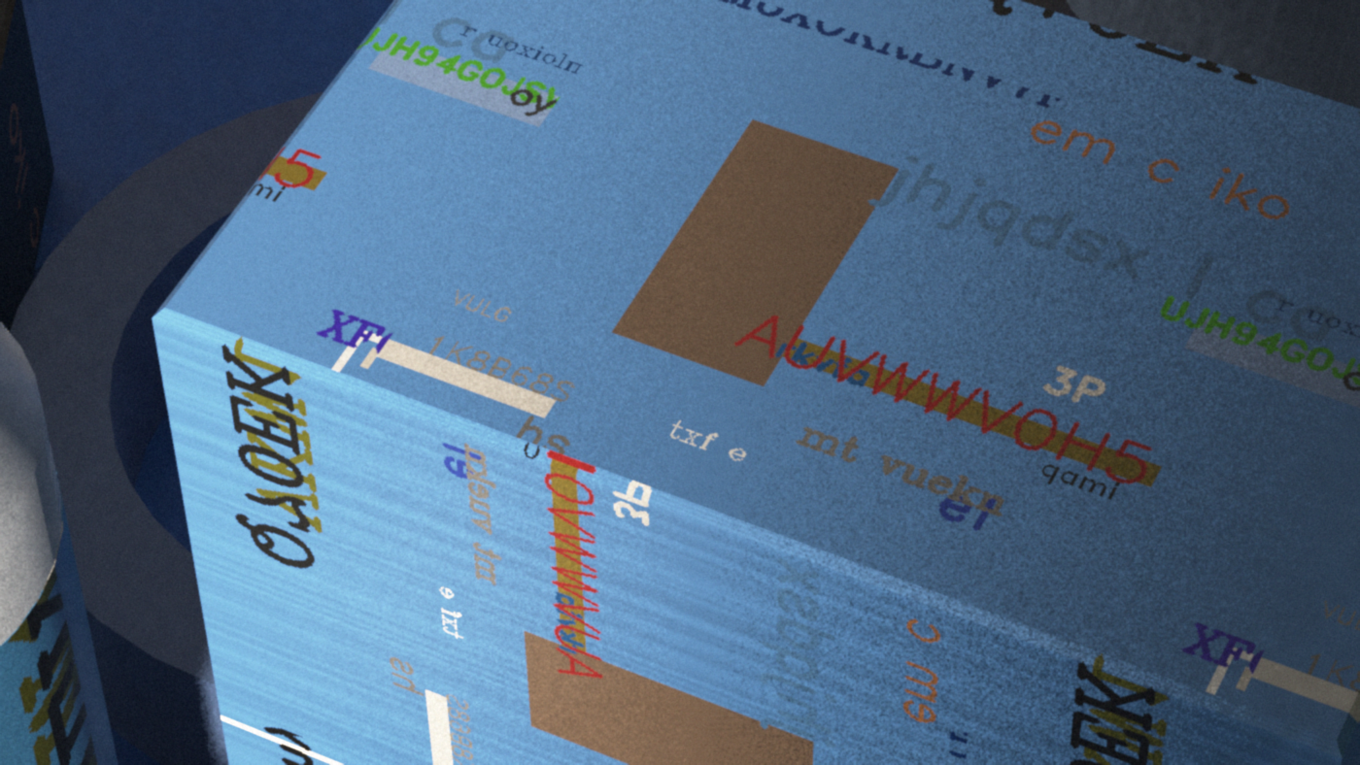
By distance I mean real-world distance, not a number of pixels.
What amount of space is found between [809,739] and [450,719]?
3.8 cm

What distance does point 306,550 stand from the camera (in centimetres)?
33.6

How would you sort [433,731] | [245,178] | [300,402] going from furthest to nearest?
[245,178]
[433,731]
[300,402]

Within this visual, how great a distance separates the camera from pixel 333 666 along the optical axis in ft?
1.138

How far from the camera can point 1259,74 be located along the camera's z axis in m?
0.523

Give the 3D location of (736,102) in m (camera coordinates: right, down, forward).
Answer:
(0.005, -0.023, 0.335)

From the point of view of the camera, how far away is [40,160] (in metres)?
0.552

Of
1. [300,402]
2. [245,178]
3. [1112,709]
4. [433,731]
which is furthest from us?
[245,178]

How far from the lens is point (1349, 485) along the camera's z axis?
30.7cm

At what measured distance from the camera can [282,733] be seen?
0.359 m

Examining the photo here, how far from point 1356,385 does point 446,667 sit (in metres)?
0.080

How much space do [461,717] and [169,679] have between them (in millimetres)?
143

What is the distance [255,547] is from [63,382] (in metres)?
0.173

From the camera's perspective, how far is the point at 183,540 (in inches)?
20.46

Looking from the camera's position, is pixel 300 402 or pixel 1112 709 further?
pixel 300 402

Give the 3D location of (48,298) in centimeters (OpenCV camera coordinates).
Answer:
(-8.1, -1.1, 51.5)

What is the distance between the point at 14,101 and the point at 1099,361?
252mm

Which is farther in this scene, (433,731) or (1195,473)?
(433,731)

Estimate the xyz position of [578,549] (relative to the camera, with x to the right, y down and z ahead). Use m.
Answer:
(-0.008, 0.013, 0.317)

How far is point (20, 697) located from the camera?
40.8cm

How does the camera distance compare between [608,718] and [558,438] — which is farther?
[608,718]

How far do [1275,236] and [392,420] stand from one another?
72mm

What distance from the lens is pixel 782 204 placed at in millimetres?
327
